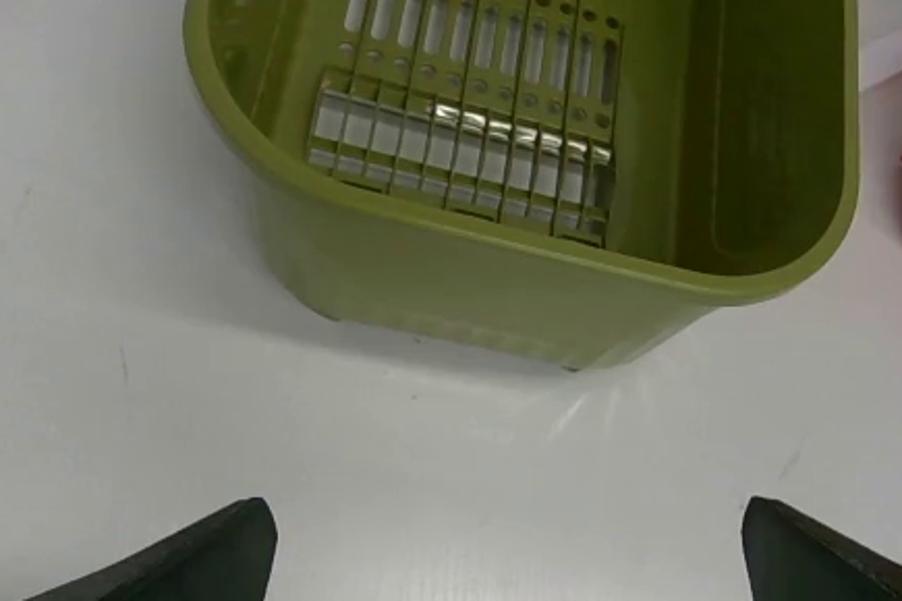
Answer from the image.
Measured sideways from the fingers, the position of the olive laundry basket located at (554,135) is 2.5 centimeters to the right.
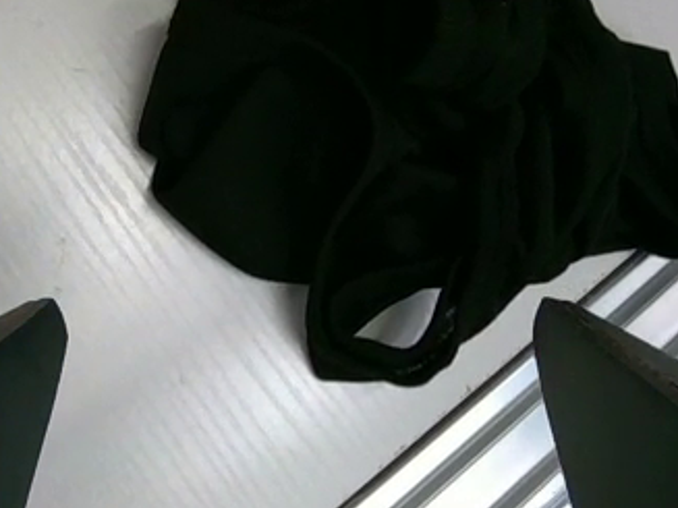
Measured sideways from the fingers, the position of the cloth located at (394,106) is 3.1 centimeters to the right.
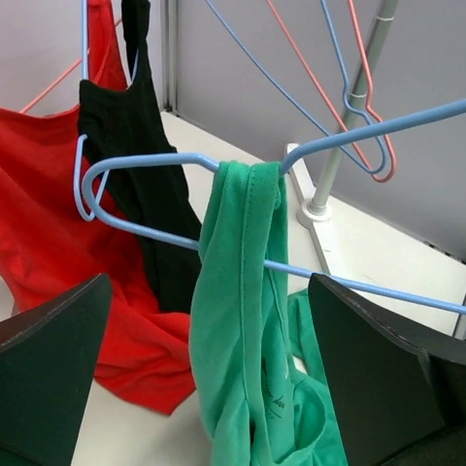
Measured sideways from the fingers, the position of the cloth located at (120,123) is 7.8 centimeters to the left.
